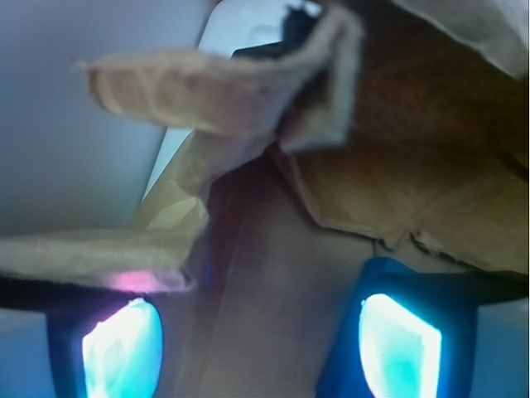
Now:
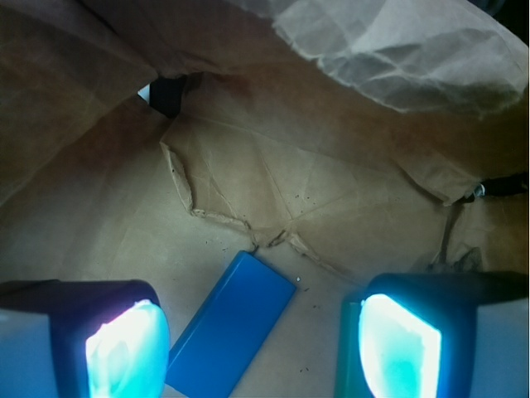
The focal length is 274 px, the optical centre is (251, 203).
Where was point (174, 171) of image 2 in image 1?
[299, 177]
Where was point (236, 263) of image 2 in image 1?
[380, 272]
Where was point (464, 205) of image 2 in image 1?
out of view
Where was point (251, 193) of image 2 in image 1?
[365, 195]
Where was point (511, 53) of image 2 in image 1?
out of view
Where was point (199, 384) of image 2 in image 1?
out of view
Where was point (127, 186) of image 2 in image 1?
[222, 205]
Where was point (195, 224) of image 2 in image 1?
[307, 237]
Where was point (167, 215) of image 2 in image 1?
[274, 231]
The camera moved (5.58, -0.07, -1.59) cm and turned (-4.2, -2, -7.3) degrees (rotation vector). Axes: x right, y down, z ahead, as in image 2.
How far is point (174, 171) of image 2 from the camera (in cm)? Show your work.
Same point in image 1: (299, 177)
Lens distortion: small
Corrected for the turn = (299, 177) rotated by (4.2, 2, 7.3) degrees = (314, 163)
Disparity in x = 314 − 174 = 140 px
Pixels from centre = 314 − 251 = 63 px
Depth = (focal length × move right − pixels from centre × move ahead) ÷ disparity = (274 × 5.58 − 63 × (-1.59)) ÷ 140 = (1528.92 − (-100.17)) ÷ 140 = 1629.09 ÷ 140 = 11.6 cm
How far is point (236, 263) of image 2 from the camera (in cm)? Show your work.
Same point in image 1: (380, 272)
Lens distortion: small
Corrected for the turn = (380, 272) rotated by (4.2, 2, 7.3) degrees = (381, 268)
Disparity in x = 381 − 236 = 145 px
Pixels from centre = 381 − 251 = 130 px
Depth = (focal length × move right − pixels from centre × move ahead) ÷ disparity = (274 × 5.58 − 130 × (-1.59)) ÷ 145 = (1528.92 − (-206.7)) ÷ 145 = 1735.62 ÷ 145 = 12.0 cm
